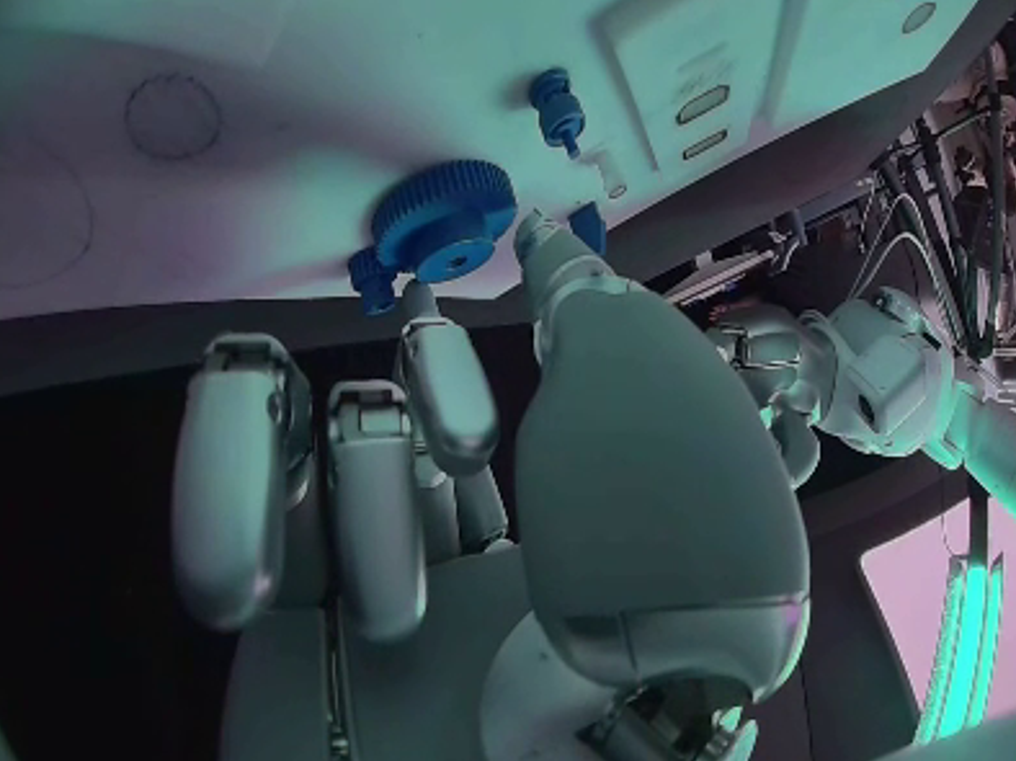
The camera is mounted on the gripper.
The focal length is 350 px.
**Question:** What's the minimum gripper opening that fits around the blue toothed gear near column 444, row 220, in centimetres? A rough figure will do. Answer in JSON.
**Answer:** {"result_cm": 5}

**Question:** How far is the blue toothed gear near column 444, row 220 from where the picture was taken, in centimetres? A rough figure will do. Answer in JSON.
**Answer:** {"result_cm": 12}

